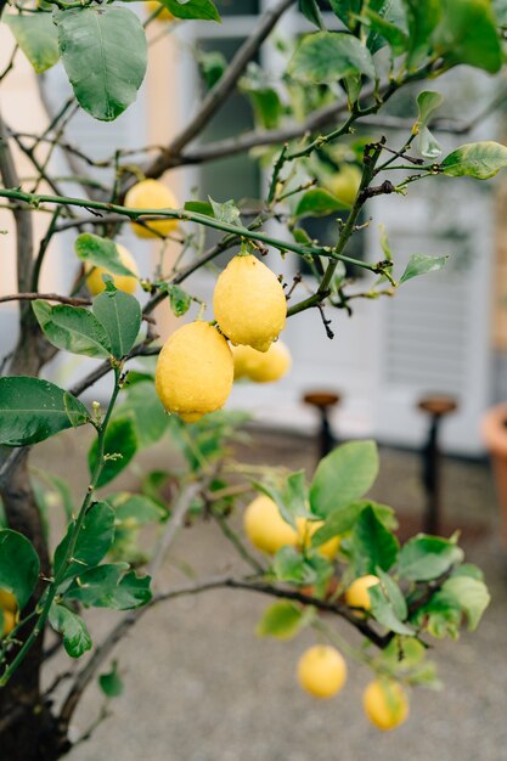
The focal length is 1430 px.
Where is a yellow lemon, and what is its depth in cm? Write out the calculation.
Pixel: (195, 371)
Edges: (186, 421), (202, 322)
Size in pixels = √((202 - 186)² + (421 - 322)²) = 100 px
Actual size ≈ 8.7 cm
Distance = focal length × actual size / size in pixels = 1430 × 8.7 / 100 = 124.4 cm
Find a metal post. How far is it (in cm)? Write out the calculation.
Pixel: (433, 458)
Edges: (429, 533), (437, 396)
Size in pixels = √((437 - 429)² + (533 - 396)²) = 137 px
Actual size ≈ 44.3 cm
Distance = focal length × actual size / size in pixels = 1430 × 44.3 / 137 = 462.4 cm
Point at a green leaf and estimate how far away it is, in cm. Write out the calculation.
Pixel: (102, 57)
Edges: (91, 7), (116, 117)
Size in pixels = √((116 - 91)² + (117 - 7)²) = 113 px
Actual size ≈ 8.7 cm
Distance = focal length × actual size / size in pixels = 1430 × 8.7 / 113 = 110.1 cm
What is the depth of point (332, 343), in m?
6.685
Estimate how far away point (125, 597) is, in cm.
130.7
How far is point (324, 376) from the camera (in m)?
6.738
